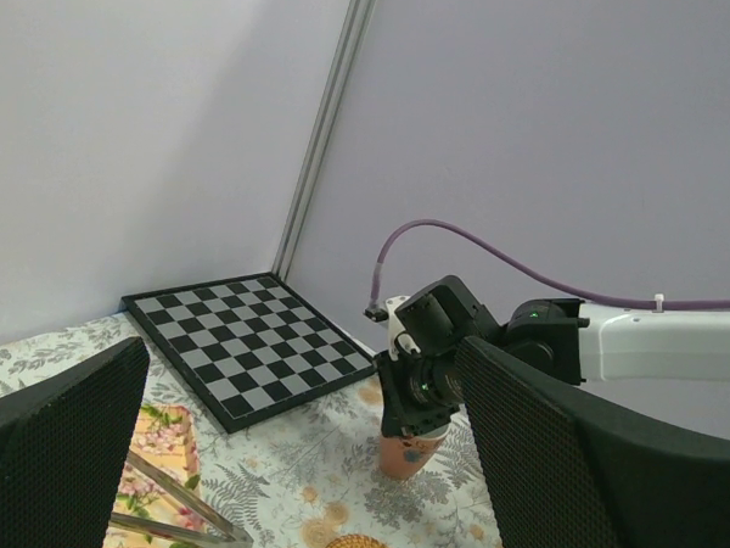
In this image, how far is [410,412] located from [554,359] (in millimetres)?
179

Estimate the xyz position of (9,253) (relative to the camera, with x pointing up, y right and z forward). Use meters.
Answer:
(0.025, -0.446, 0.610)

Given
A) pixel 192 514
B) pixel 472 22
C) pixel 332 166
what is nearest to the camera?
pixel 192 514

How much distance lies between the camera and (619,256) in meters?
0.778

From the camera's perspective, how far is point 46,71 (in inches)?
21.50

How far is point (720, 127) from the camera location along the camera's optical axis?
688mm

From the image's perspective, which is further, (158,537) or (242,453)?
(242,453)

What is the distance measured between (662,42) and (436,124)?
0.322 m

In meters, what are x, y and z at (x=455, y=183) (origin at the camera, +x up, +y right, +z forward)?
(0.150, 0.147, 0.886)

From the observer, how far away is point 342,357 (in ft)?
2.868

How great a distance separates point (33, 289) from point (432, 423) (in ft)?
1.793

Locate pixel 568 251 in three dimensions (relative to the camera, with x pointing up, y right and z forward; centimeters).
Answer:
(3.3, 30.1, 81.4)

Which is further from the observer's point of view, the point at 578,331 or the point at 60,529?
the point at 578,331

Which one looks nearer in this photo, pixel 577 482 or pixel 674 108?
pixel 577 482

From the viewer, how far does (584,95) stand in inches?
29.94

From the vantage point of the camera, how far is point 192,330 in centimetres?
79.5

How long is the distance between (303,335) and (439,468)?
30.5cm

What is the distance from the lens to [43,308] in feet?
2.258

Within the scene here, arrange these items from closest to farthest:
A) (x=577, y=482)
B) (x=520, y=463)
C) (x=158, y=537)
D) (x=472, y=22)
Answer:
(x=577, y=482), (x=520, y=463), (x=158, y=537), (x=472, y=22)

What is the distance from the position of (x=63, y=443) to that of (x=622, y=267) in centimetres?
80.7

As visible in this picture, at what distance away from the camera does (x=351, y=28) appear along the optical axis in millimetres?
912

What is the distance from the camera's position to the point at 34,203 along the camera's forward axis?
60.7cm

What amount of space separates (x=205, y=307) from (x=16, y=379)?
30.6cm
